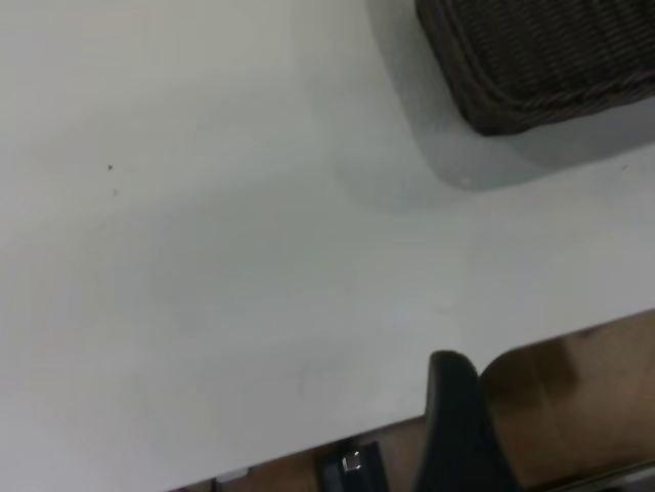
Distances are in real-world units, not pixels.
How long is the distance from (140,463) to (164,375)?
57 mm

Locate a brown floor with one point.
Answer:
(573, 391)

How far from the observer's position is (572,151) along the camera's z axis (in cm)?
46.9

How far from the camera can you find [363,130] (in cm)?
47.7

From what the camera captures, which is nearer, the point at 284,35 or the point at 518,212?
the point at 518,212

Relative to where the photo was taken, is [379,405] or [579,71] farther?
[579,71]

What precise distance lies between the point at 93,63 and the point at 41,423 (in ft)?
0.900

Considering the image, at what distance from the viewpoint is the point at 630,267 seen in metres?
0.440

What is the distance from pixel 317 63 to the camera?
19.51 inches

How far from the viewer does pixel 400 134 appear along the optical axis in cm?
47.5

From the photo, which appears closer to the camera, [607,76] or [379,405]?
[379,405]

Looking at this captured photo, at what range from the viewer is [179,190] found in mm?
464

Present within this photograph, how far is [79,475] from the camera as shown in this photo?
0.405m

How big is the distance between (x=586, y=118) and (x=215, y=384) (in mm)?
335

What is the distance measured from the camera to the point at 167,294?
44.0cm

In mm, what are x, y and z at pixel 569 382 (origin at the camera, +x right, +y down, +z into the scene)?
(427, 235, 1150)

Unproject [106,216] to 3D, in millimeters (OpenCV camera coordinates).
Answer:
(-165, -27, 459)

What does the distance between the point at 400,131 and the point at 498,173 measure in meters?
0.080
